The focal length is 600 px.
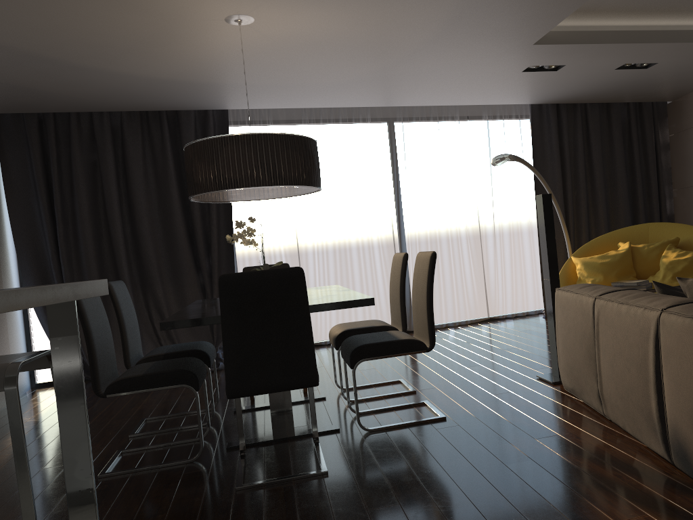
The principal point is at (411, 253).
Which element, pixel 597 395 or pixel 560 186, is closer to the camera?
pixel 597 395

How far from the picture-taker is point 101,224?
5691mm

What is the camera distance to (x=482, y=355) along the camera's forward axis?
17.0 feet

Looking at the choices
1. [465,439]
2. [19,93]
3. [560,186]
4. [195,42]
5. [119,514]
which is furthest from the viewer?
[560,186]

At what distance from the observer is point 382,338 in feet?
11.3

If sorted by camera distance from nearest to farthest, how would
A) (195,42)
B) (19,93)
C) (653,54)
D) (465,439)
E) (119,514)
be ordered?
1. (119,514)
2. (465,439)
3. (195,42)
4. (19,93)
5. (653,54)

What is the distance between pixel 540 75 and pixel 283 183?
3279 millimetres

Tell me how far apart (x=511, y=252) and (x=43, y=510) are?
5.58 m

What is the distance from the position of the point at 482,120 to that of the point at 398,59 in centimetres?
266

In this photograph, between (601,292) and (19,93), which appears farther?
(19,93)

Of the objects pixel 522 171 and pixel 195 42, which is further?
pixel 522 171

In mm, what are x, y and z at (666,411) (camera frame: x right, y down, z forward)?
(1015, 628, 2377)

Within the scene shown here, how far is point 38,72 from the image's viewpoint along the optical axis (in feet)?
14.0

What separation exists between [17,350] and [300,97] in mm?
3457

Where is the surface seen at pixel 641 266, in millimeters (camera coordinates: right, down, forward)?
(2143, 115, 5549)

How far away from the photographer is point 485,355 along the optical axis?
5.17 meters

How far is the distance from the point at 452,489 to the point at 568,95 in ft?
17.1

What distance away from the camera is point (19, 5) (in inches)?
126

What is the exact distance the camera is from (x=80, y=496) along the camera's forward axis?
150 cm

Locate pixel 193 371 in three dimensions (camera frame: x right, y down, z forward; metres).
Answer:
(-1.15, 0.61, 3.12)

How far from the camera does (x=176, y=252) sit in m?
5.88

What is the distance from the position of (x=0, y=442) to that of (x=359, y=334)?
244 cm

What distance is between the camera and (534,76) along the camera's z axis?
5696 millimetres
